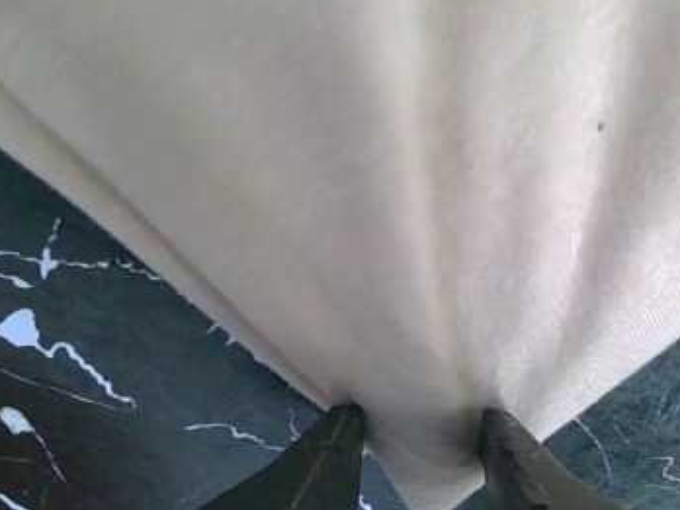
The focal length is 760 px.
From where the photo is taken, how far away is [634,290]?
5.23 inches

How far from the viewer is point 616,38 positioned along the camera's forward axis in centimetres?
11.6

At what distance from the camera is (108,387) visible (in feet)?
0.487

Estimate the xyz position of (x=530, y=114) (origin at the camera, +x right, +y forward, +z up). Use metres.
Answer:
(0.031, 0.122, 0.022)

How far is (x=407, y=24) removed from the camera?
11.7 centimetres

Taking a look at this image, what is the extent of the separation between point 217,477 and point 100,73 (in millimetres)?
81

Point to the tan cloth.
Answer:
(446, 151)

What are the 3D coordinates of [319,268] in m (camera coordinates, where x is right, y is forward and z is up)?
(-0.003, 0.135, -0.003)

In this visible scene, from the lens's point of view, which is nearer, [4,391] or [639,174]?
[639,174]

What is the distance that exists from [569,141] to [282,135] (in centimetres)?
4.6

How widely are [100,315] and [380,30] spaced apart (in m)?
0.071

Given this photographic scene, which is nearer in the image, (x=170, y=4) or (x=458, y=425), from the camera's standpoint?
(x=170, y=4)

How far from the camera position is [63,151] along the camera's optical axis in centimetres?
13.0

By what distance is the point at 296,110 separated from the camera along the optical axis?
4.89 inches

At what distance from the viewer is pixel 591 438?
0.150 meters

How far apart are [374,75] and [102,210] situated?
0.051 m

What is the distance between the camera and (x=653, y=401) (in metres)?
0.146
